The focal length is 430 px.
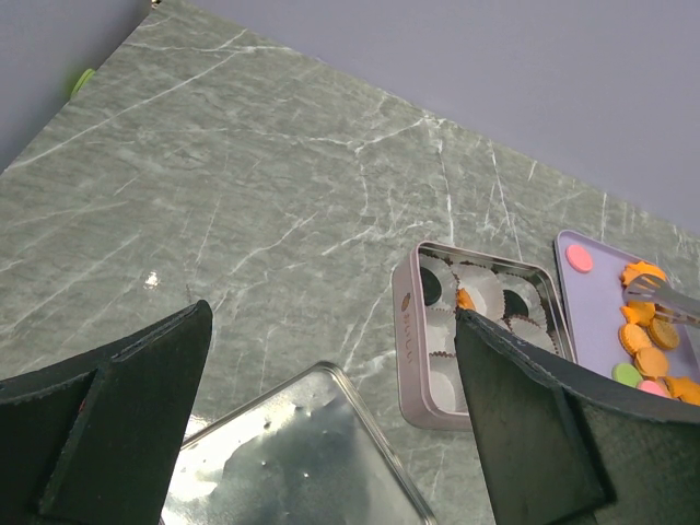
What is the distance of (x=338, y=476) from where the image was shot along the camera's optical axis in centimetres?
36.3

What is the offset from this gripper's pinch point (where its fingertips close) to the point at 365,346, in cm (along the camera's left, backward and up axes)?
(-2.4, -28.6, -6.4)

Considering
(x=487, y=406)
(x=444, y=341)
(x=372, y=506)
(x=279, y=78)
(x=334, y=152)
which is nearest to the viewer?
(x=487, y=406)

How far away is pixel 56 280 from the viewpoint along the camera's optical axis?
36.1 centimetres

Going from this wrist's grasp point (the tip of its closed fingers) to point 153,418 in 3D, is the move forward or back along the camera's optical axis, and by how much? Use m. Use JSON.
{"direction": "back", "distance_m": 0.042}

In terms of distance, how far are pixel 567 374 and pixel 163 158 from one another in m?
0.468

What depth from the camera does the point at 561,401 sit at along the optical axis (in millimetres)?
76

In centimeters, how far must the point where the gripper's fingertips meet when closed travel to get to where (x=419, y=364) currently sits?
26.7

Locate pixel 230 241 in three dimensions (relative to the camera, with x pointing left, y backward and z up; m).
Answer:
(0.121, -0.440, 0.025)

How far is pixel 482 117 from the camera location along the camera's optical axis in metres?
0.684

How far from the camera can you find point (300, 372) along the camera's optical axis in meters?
0.394

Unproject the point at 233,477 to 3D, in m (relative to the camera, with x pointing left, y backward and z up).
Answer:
(0.091, -0.335, -0.167)

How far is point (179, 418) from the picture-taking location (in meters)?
0.124

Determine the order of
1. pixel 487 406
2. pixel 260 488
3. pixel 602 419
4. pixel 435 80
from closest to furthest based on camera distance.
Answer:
pixel 602 419 → pixel 487 406 → pixel 260 488 → pixel 435 80

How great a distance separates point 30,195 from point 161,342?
1.247 feet

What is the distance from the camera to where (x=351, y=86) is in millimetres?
644

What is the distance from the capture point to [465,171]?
25.19 inches

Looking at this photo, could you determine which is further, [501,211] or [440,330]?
[501,211]

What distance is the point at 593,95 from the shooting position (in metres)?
0.626

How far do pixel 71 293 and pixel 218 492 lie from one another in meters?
0.205

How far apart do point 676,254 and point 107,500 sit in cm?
90.2

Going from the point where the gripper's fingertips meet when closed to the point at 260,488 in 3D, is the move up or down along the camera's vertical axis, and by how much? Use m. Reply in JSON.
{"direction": "down", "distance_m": 0.160}

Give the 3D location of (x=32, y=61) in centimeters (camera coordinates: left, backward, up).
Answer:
(30.9, -41.3, 19.9)

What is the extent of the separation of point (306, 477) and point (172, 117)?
41.2 centimetres

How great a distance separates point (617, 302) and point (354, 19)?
54.8cm

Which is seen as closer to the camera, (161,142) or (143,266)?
(143,266)

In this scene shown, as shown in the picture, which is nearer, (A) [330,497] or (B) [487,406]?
(B) [487,406]
